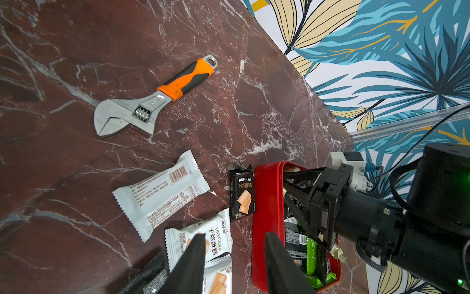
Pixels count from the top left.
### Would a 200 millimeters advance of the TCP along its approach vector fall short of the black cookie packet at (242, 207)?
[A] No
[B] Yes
A

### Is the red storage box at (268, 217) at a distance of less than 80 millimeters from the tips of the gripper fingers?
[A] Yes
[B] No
B

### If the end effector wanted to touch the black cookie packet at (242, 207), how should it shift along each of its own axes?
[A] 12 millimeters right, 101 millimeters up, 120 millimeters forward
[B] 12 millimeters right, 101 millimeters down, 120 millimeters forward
B

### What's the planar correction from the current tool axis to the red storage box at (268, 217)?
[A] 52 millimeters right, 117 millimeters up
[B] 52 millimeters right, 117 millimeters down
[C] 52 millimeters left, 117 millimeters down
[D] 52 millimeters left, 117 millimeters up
B

